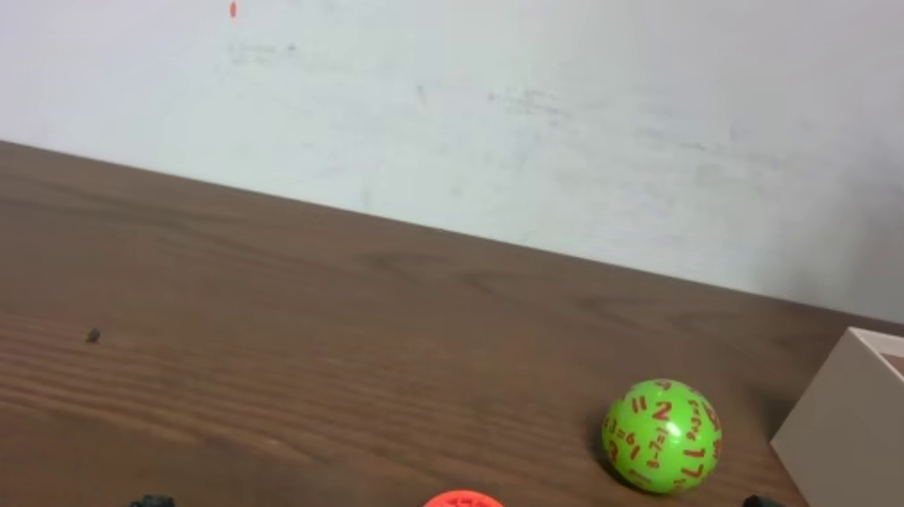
Prompt: One statement says the green numbered ball is right of the image centre; another says it is left. Which should be accepted, the first or the second?
Response: the first

Prompt: Suppose the image is mirrored across its vertical midline. Is the green numbered ball then right or left of centre?
Response: left

